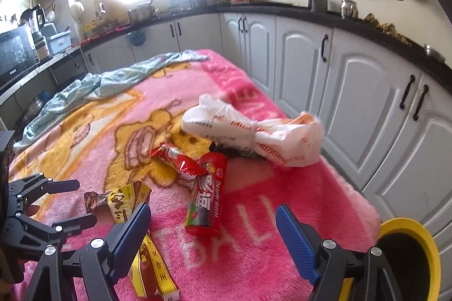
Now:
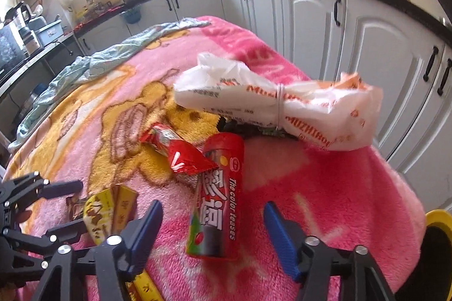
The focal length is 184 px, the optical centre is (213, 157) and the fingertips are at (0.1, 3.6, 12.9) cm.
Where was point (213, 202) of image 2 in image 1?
[204, 194]
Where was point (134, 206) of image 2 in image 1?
[147, 198]
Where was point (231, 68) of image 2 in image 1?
[221, 108]
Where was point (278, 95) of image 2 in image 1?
[252, 128]
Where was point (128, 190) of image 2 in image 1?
[146, 186]
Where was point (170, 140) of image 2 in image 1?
[177, 154]
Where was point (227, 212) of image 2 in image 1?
[213, 200]
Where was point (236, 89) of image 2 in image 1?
[224, 123]
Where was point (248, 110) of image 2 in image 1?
[231, 138]
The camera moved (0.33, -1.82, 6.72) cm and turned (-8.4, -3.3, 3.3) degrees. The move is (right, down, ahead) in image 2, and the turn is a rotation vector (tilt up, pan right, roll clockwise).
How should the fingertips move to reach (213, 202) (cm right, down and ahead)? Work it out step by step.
Same point in image 1: (204, 194)
Lens distortion: small
Corrected for the turn = (204, 194) rotated by (8.4, 3.3, -3.3) degrees = (216, 167)
Disparity in y = 167 - 202 = -35 px
Pixels from centre = 167 - 157 = 10 px
Depth = (focal length * move down - pixels from centre * move ahead) / disparity = (184 * (-1.82) - 10 * 6.72) / (-35) = (-334.88 - 67.2) / (-35) = -402.08 / (-35) = 11.5 cm
Right of the camera = (x - centre x) * depth / focal length = (213 - 213) * 11.5 / 184 = 0.0 cm
Down from the camera = (y - centre y) * depth / focal length = (202 - 157) * 11.5 / 184 = 2.8 cm
From the fingertips = (right, down, depth) - fingertips = (0.0, 2.8, 11.5) - (0.1, 3.6, 12.9) = (-0.1, -0.8, -1.4) cm
Between the fingers? maybe
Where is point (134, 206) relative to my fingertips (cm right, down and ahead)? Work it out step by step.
Same point in image 1: (147, 198)
Lens distortion: small
Corrected for the turn = (147, 198) rotated by (8.4, 3.3, -3.3) degrees = (162, 173)
Disparity in y = 173 - 206 = -33 px
Pixels from centre = 173 - 157 = 16 px
Depth = (focal length * move down - pixels from centre * move ahead) / disparity = (184 * (-1.82) - 16 * 6.72) / (-33) = (-334.88 - 107.52) / (-33) = -442.4 / (-33) = 13.4 cm
Right of the camera: about -6.3 cm
Down from the camera: about 3.9 cm
From the fingertips = (right, down, depth) - fingertips = (-6.3, 3.9, 13.4) - (0.1, 3.6, 12.9) = (-6.4, 0.3, 0.5) cm
Between the fingers? no
